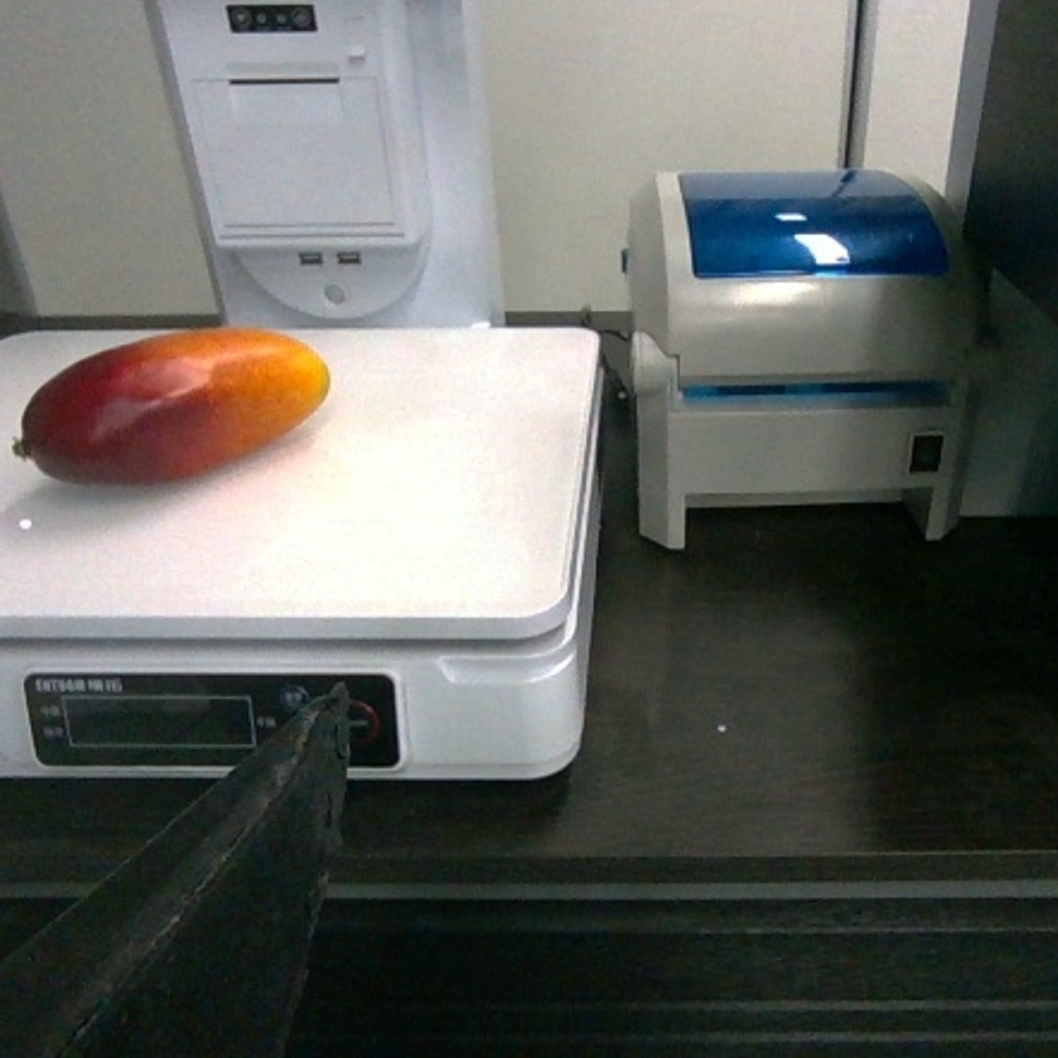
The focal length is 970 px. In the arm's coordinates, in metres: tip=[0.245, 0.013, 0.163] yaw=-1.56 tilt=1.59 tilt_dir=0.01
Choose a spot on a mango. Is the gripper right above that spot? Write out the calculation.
Mango: at (173, 405)
Going straight down, the gripper lands: below the image
Error right in the image ≈ -0.198 m
Error up in the image ≈ 0.270 m
Image right, in the arm's axes = (cos(yaw), sin(yaw)) = (cos(-1.56), sin(-1.56)) = (0.011, -1.000)
Image up, in the arm's axes = (-sin(yaw), cos(yaw)) = (1.000, 0.011)
Move = error right × image right + error up × image up = -0.198 × (0.011, -1.000) + 0.270 × (1.000, 0.011) = (0.268, 0.201) m
New position = tip + move = (0.245, 0.013) + (0.268, 0.201) = (0.513, 0.214) m
Length of the move = √(0.268² + 0.201²) = 0.335 m
Lined up (within 0.02 m)? 0.335 ≥ 0.02, so no
